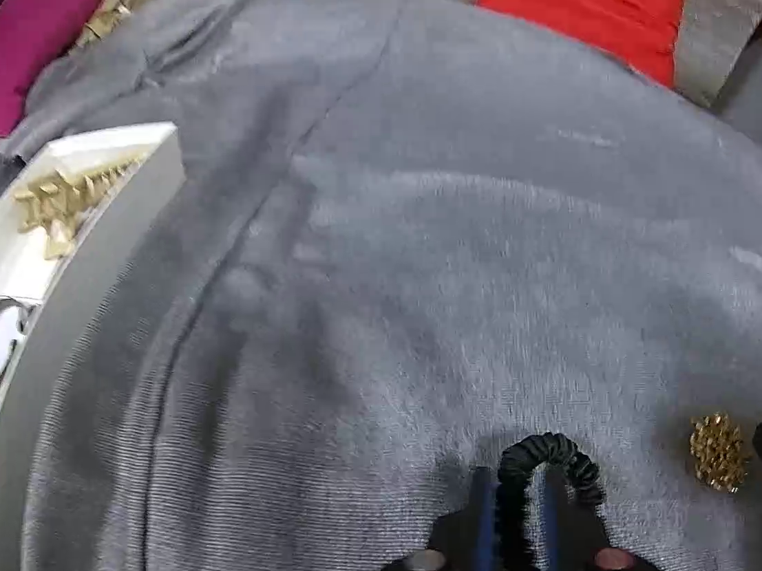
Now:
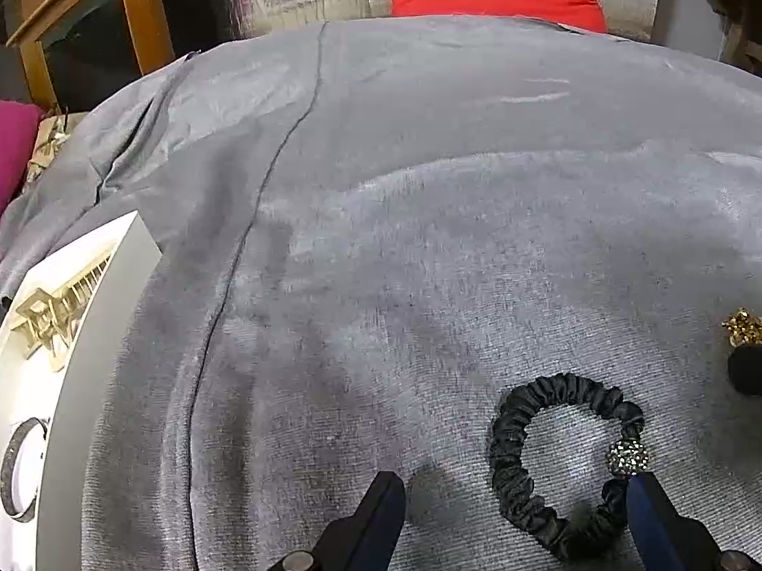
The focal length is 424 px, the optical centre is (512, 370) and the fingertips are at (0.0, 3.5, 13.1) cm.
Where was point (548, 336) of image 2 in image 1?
[536, 389]
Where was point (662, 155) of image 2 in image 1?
[688, 237]
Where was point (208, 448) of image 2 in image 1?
[186, 398]
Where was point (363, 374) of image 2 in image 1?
[354, 371]
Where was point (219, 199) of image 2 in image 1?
[258, 139]
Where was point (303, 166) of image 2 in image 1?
[348, 132]
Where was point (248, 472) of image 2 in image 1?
[221, 434]
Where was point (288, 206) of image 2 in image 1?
[322, 168]
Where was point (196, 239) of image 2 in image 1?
[224, 174]
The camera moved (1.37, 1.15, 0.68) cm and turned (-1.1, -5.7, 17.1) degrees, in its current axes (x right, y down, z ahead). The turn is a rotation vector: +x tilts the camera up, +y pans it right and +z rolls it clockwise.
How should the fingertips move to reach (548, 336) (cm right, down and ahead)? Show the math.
Same point in image 1: (536, 389)
Lens distortion: small
Corrected for the turn = (536, 389) rotated by (1.1, 5.7, -17.1) degrees = (581, 367)
Parallax in x = 581 - 548 = 33 px
Pixels from centre = 581 - 512 = 69 px
Depth = (focal length × move right - pixels from centre × move ahead) / parallax = (424 × 1.37 - 69 × 0.68) / 33 = (580.88 - 46.92) / 33 = 533.96 / 33 = 16.2 cm
Right of the camera = (x - centre x) × depth / focal length = (548 - 512) × 16.2 / 424 = 1.4 cm
Down from the camera = (y - centre y) × depth / focal length = (336 - 370) × 16.2 / 424 = -1.3 cm
Offset = (right, down, depth) - fingertips = (1.4, -1.3, 16.2) - (0.0, 3.5, 13.1) = (1.4, -4.8, 3.1) cm
Between the fingers? no
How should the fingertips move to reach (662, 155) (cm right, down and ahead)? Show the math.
Same point in image 1: (688, 237)
Lens distortion: too large to triangulate
Depth by eye ≈ 23.9 cm
Right of the camera ≈ 9.8 cm
Down from the camera ≈ -14.2 cm
Offset = (right, down, depth) - fingertips = (9.8, -14.2, 23.9) - (0.0, 3.5, 13.1) = (9.8, -17.7, 10.8) cm
Between the fingers? no
